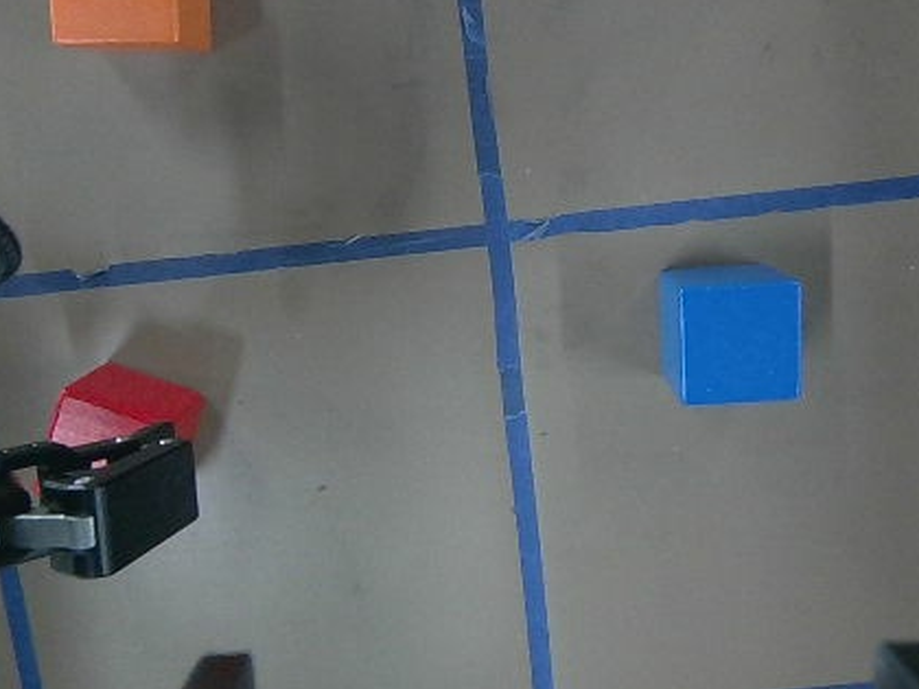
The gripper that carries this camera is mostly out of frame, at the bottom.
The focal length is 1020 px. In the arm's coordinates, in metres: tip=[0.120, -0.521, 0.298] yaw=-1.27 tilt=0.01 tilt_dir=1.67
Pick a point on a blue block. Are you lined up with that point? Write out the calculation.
Blue block: at (729, 320)
Spot straight below the gripper: (519, 358)
Gap right in the image ~ 0.083 m
Gap up in the image ~ 0.022 m
Image right, in the arm's axes = (cos(yaw), sin(yaw)) = (cos(-1.27), sin(-1.27)) = (0.296, -0.955)
Image up, in the arm's axes = (-sin(yaw), cos(yaw)) = (0.955, 0.296)
Move = gap right * image right + gap up * image up = 0.083 * (0.296, -0.955) + 0.022 * (0.955, 0.296) = (0.046, -0.073) m
Target = tip + move = (0.120, -0.521) + (0.046, -0.073) = (0.166, -0.594) m
Length of the move = sqrt(0.046**2 + (-0.073)**2) = 0.086 m
Lined up (within 0.02 m)? 0.086 >= 0.02, so no
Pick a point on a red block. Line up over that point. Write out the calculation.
Red block: at (112, 401)
Spot straight below the gripper: (519, 358)
Gap right in the image ~ -0.170 m
Gap up in the image ~ -0.008 m
Image right, in the arm's axes = (cos(yaw), sin(yaw)) = (cos(-1.27), sin(-1.27)) = (0.296, -0.955)
Image up, in the arm's axes = (-sin(yaw), cos(yaw)) = (0.955, 0.296)
Move = gap right * image right + gap up * image up = -0.170 * (0.296, -0.955) + (-0.008) * (0.955, 0.296) = (-0.058, 0.160) m
Target = tip + move = (0.120, -0.521) + (-0.058, 0.160) = (0.062, -0.361) m
Length of the move = sqrt((-0.058)**2 + 0.160**2) = 0.170 m
Lined up before the move (within 0.02 m)? 0.170 >= 0.02, so no
